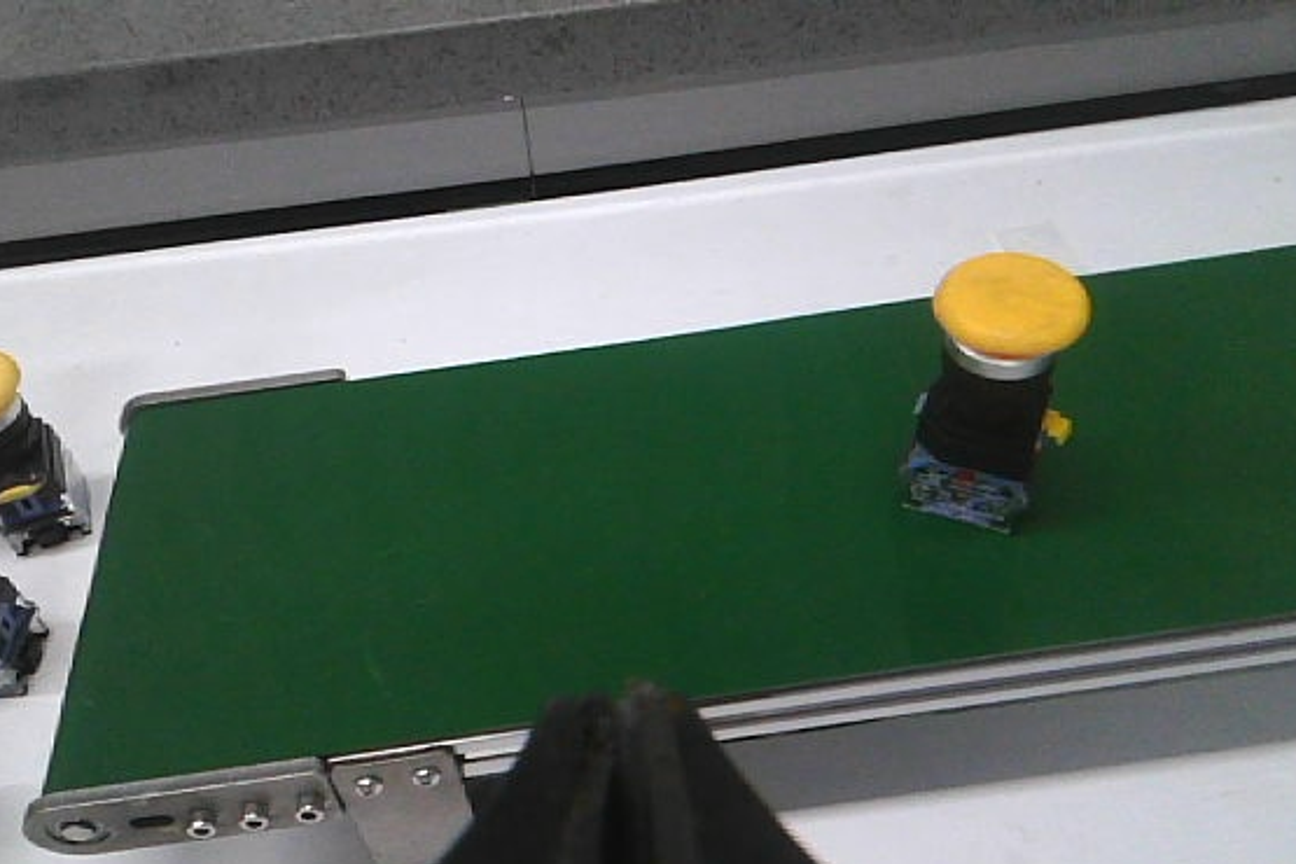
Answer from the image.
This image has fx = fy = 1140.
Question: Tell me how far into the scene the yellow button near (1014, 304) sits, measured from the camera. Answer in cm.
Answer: 29.6 cm.

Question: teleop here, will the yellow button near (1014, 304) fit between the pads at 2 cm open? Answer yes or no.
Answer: No.

